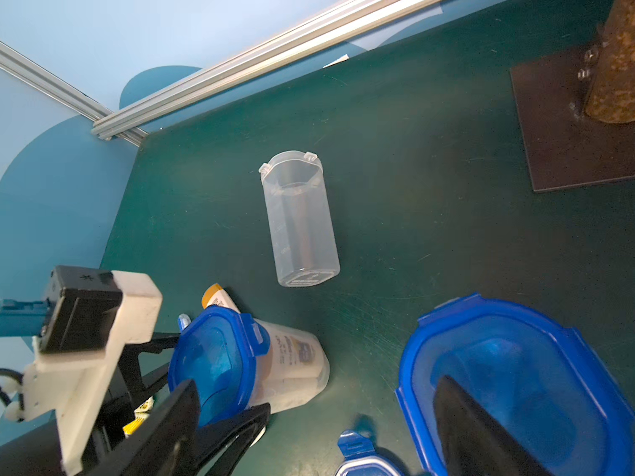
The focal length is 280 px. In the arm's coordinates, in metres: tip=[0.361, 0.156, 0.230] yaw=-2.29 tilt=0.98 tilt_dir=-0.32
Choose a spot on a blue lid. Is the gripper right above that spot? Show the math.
Blue lid: at (524, 364)
Where the gripper would land: (428, 379)
Error right in the image: about 0.067 m
Error up in the image: about 0.010 m
Image right, in the arm's axes = (cos(yaw), sin(yaw)) = (cos(-2.29), sin(-2.29)) = (-0.659, -0.752)
Image up, in the arm's axes = (-sin(yaw), cos(yaw)) = (0.752, -0.659)
Move = error right * image right + error up * image up = 0.067 * (-0.659, -0.752) + 0.010 * (0.752, -0.659) = (-0.037, -0.057) m
Target = tip + move = (0.361, 0.156) + (-0.037, -0.057) = (0.324, 0.099) m
Distance to move = sqrt((-0.037)^2 + (-0.057)^2) = 0.068 m
Lined up (within 0.02 m)? 0.068 >= 0.02, so no
